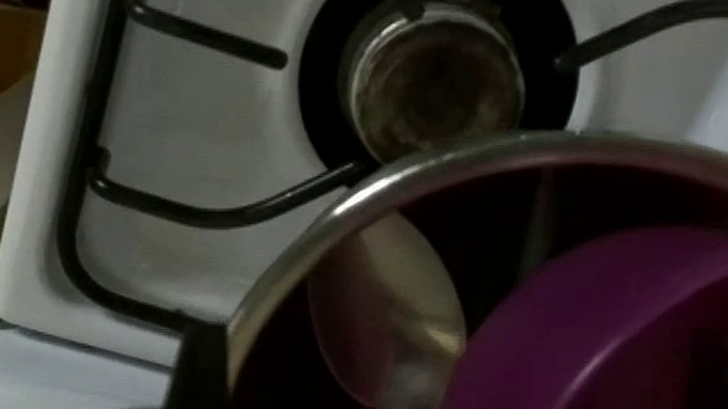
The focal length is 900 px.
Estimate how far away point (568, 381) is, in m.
0.168
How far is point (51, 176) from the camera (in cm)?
31.9
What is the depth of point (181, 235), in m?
0.336
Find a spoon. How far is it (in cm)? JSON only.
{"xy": [383, 297], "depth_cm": 24.0}
